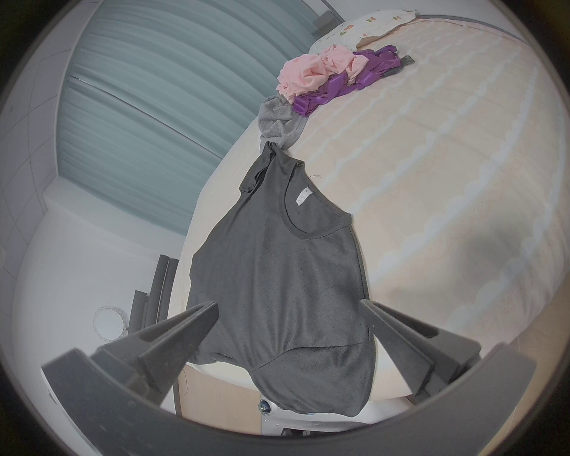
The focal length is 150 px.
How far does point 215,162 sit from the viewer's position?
1548mm

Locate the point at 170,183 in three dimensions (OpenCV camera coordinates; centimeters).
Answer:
(-146.5, -56.3, 164.6)

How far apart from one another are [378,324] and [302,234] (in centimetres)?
16.3

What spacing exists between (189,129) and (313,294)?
1.788 metres

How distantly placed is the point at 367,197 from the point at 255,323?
23.7 centimetres

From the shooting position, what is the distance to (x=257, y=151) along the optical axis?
1.823ft

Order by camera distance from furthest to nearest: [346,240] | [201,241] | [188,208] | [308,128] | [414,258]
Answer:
[188,208] > [201,241] > [308,128] > [346,240] > [414,258]

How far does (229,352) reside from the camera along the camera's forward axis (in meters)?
0.222

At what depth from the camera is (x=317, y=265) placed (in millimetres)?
183

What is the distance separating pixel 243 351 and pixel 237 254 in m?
0.194

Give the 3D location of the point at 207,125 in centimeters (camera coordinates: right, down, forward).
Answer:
(-75.6, -100.0, 123.3)

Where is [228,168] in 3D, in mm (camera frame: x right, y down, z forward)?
(-338, -358, 857)

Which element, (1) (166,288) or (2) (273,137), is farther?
(1) (166,288)

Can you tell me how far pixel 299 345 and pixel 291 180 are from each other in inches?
10.58

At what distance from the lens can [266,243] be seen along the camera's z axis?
0.271 meters

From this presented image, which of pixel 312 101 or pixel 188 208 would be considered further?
pixel 188 208

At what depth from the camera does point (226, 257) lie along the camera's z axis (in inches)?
14.43

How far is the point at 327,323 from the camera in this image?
0.465 feet

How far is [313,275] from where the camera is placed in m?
0.180

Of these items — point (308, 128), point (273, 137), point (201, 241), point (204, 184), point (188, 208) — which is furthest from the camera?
point (188, 208)

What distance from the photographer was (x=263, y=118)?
1.178 feet

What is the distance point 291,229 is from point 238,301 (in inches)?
6.52

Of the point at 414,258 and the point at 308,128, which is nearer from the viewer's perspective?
the point at 414,258
